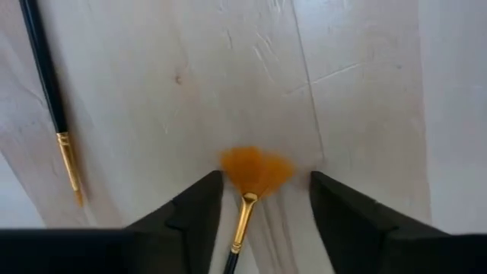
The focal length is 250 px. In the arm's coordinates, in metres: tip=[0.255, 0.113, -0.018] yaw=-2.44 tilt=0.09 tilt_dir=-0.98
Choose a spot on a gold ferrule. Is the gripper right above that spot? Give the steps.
Gold ferrule: at (68, 155)
Spot straight below the gripper: (268, 180)
Offset right in the image ≈ -0.082 m
Offset up in the image ≈ 0.013 m
Image right, in the arm's axes = (cos(yaw), sin(yaw)) = (cos(-2.44), sin(-2.44)) = (-0.764, -0.645)
Image up, in the arm's axes = (-sin(yaw), cos(yaw)) = (0.645, -0.764)
Move = offset right · image right + offset up · image up = -0.082 · (-0.764, -0.645) + 0.013 · (0.645, -0.764) = (0.071, 0.043) m
New position = tip + move = (0.255, 0.113) + (0.071, 0.043) = (0.326, 0.156) m
Distance to move = √(0.071² + 0.043²) = 0.083 m
Lined up (within 0.02 m)? 0.083 ≥ 0.02, so no
